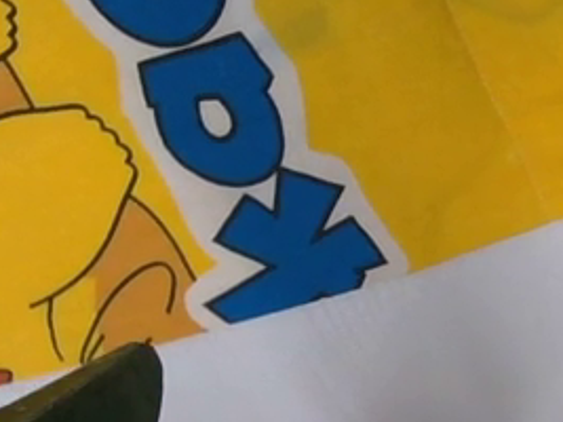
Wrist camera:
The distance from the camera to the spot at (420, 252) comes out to 25.0 cm.
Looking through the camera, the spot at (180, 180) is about 27.2 cm away.
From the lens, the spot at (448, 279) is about 25.2 cm away.
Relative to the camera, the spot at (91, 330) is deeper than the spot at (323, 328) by 4.3 cm.
